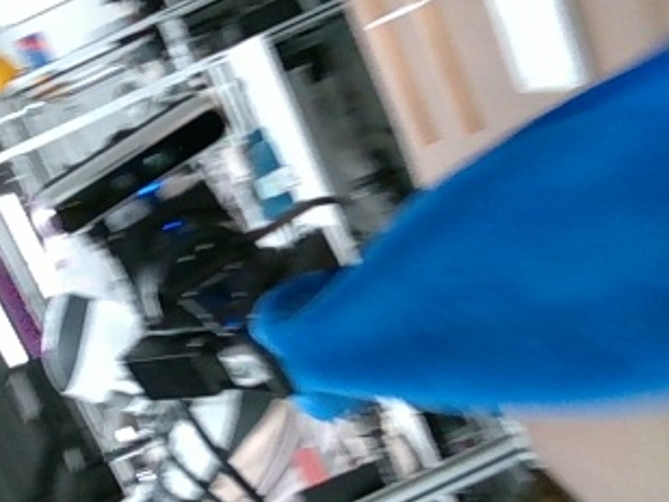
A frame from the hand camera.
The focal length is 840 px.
Question: what is distance of pixel [401, 394] to the camera
(Unit: meters) Just the number.
Answer: 0.308

Question: what is distance of the towel at pixel [641, 260] to the camera
(Unit: meters) Just the number.
Answer: 0.268

Question: what is distance of pixel [308, 384] to the camera
(Unit: meters) Just the number.
Answer: 0.327

Question: what is distance of pixel [351, 278] to the camera
(Unit: meters) Just the number.
Answer: 0.318

Question: what is distance of pixel [399, 397] to the camera
(Unit: meters) Just the number.
Answer: 0.308

Question: what is distance of pixel [624, 269] to the camera
(Unit: meters) Just the number.
Answer: 0.271

Question: So how far away from us is pixel [535, 390] in this picture (meters)? Just the number.
Answer: 0.288

